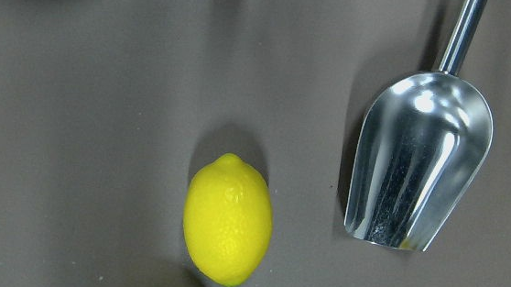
The length of the lemon at (227, 208) is what?
Approximately 90 mm.
For a 100 mm opening, is the lemon at (227, 208) narrow enough? Answer yes or no.
yes
What distance is the metal scoop from the camera at?
323 mm.
